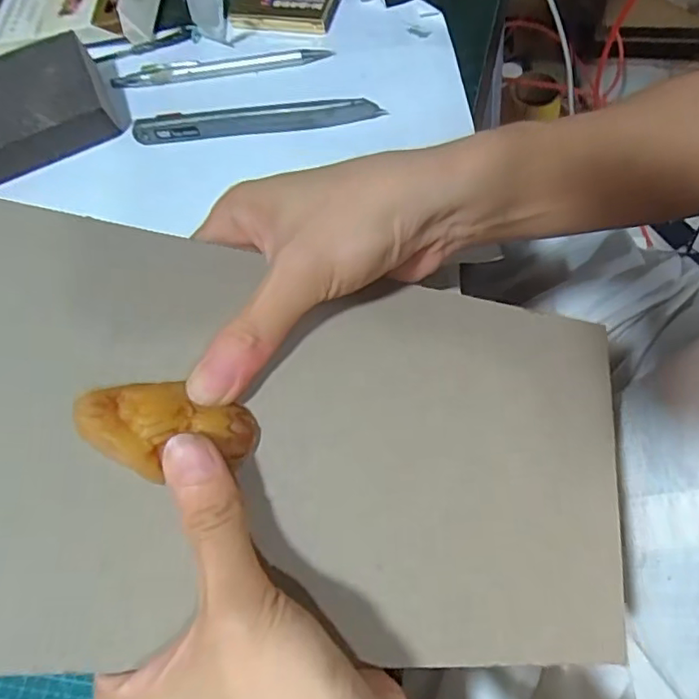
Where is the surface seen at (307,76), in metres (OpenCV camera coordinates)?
(-0.025, -0.176, 0.368)

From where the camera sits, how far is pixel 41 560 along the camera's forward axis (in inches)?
7.84

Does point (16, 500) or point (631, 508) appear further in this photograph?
point (631, 508)

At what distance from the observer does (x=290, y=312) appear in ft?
0.70

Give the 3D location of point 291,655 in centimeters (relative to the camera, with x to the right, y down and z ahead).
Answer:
(-1.5, 8.7, 17.5)

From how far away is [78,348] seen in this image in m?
0.22

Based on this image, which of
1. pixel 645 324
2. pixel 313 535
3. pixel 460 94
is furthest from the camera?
pixel 645 324

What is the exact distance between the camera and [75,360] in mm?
215

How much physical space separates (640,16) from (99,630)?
1184 mm

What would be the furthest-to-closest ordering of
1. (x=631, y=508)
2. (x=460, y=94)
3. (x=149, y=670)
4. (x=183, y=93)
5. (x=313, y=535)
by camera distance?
(x=183, y=93)
(x=460, y=94)
(x=631, y=508)
(x=313, y=535)
(x=149, y=670)

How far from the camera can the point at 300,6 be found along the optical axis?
37.6cm

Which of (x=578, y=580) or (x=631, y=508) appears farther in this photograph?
(x=631, y=508)

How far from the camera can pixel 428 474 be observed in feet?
0.74

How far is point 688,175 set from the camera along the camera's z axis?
261mm

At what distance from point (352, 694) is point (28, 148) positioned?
0.34m

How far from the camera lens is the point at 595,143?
239mm

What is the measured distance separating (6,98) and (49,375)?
0.772 ft

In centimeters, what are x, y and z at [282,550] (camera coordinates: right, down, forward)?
(-2.2, 7.0, 21.4)

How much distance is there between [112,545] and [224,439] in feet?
0.15

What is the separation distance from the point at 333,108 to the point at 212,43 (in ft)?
0.39

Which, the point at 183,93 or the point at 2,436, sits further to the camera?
the point at 183,93

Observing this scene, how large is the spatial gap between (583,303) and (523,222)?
26.1cm

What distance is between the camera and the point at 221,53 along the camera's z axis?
1.279ft
